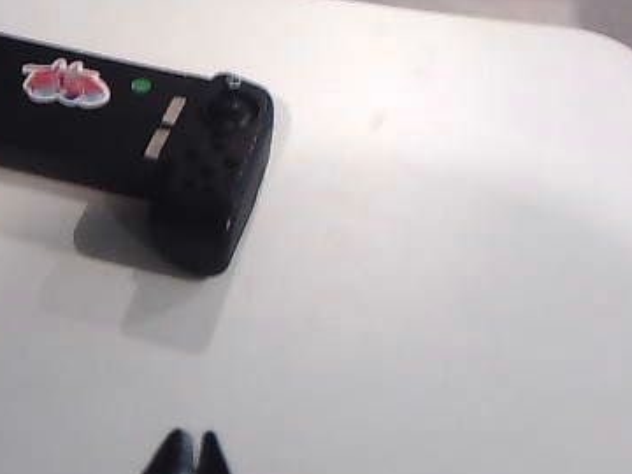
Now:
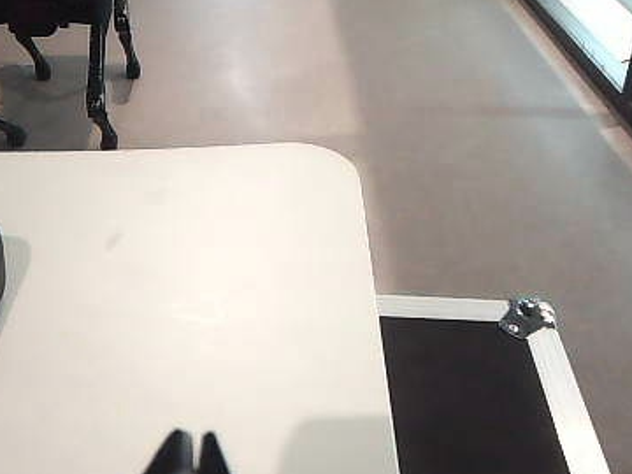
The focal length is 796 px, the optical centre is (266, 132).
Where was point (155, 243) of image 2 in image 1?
[423, 132]
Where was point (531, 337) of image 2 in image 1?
out of view
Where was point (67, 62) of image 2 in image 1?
out of view
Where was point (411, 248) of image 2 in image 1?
hidden
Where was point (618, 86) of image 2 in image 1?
out of view
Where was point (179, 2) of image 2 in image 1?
out of view
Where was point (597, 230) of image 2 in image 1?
out of view
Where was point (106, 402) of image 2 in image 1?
[372, 316]
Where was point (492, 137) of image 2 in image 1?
out of view
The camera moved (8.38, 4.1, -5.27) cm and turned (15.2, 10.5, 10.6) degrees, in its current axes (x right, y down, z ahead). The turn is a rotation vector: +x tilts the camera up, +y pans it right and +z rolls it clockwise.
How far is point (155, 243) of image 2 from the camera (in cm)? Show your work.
In image 1: (423, 132)
Lens distortion: small
Without the rotation = (423, 132) rotated by (-15.2, -10.5, -10.6) degrees = (295, 329)
Parallax in x = 295 - 155 = 140 px
Pixels from centre = 295 - 266 = 29 px
Depth = (focal length · move right - pixels from centre · move ahead) / parallax = (796 · 8.38 - 29 · (-5.27)) / 140 = (6670.48 - (-152.83)) / 140 = 6823.31 / 140 = 48.7 cm
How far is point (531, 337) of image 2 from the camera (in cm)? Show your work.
In image 1: out of view, so can't triangulate
Depth ≈ 70.3 cm
